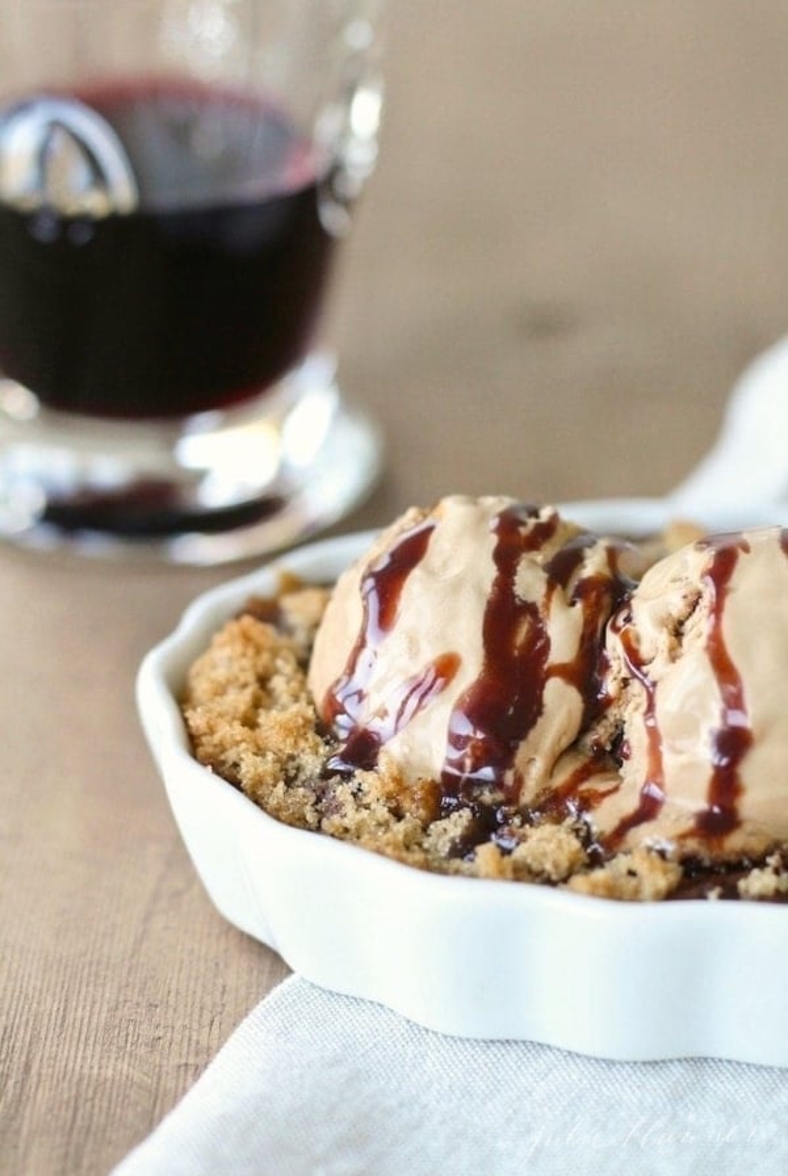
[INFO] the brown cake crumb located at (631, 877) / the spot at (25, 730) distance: 14.8 cm
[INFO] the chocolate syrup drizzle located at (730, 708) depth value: 36.9 cm
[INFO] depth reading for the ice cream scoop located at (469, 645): 38.9 cm
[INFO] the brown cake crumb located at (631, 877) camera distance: 36.9 cm
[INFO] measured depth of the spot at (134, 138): 52.3 cm
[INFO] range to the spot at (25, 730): 47.4 cm
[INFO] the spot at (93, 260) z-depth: 50.3 cm
